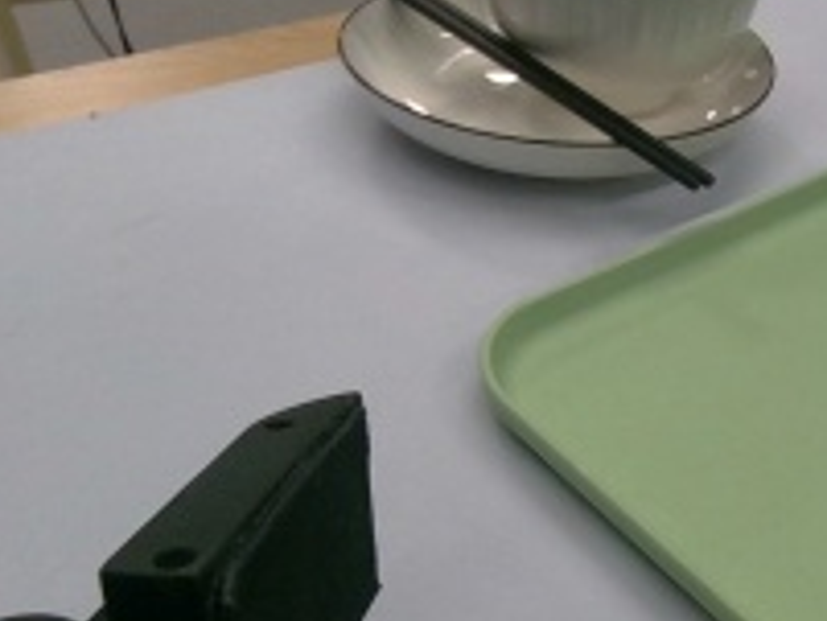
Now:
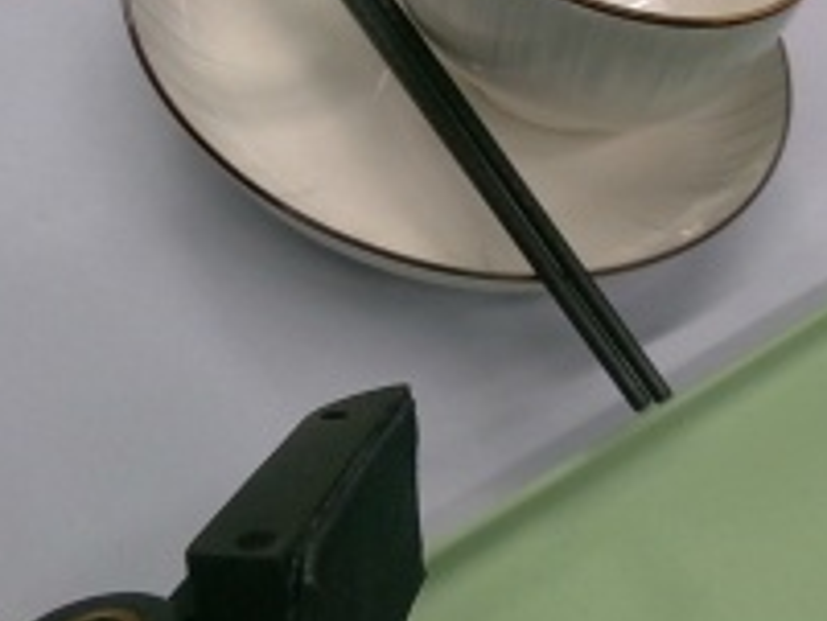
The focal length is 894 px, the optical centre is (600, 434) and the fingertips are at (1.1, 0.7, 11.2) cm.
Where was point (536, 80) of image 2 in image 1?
[600, 54]
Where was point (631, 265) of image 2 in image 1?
[677, 136]
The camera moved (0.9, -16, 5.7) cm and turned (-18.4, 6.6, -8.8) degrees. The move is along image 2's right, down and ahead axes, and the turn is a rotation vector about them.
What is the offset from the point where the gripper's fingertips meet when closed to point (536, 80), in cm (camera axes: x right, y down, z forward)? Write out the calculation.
In image 1: (600, 54)
Lens distortion: small
With the camera's turn undone = (600, 54) rotated by (18.4, -6.6, 8.8) degrees = (582, -359)
Shift in y = -359 - 80 = -439 px
Pixels from centre = -359 - 434 = -793 px
Depth = (focal length * move down - pixels from centre * move ahead) / shift = (894 * (-16) - (-793) * 5.7) / (-439) = (-14304 - (-4520.1)) / (-439) = -9783.9 / (-439) = 22.3 cm
Right of the camera = (x - centre x) * depth / focal length = (536 - 600) * 22.3 / 894 = -1.6 cm
Down from the camera = (y - centre y) * depth / focal length = (80 - 434) * 22.3 / 894 = -8.8 cm
From the fingertips = (right, down, depth) - fingertips = (-1.6, -8.8, 22.3) - (1.1, 0.7, 11.2) = (-2.7, -9.5, 11.1) cm
If I closed now, would that point be between the fingertips? no
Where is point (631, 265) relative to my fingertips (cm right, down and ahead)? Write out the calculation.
In image 1: (677, 136)
Lens distortion: small
With the camera's turn undone = (677, 136) rotated by (18.4, -6.6, 8.8) degrees = (655, -220)
Shift in y = -220 - 265 = -485 px
Pixels from centre = -220 - 434 = -654 px
Depth = (focal length * move down - pixels from centre * move ahead) / shift = (894 * (-16) - (-654) * 5.7) / (-485) = (-14304 - (-3727.8)) / (-485) = -10576.2 / (-485) = 21.8 cm
Right of the camera = (x - centre x) * depth / focal length = (631 - 600) * 21.8 / 894 = 0.8 cm
Down from the camera = (y - centre y) * depth / focal length = (265 - 434) * 21.8 / 894 = -4.1 cm
From the fingertips = (right, down, depth) - fingertips = (0.8, -4.1, 21.8) - (1.1, 0.7, 11.2) = (-0.3, -4.8, 10.6) cm
If I closed now, would that point be between the fingertips? no
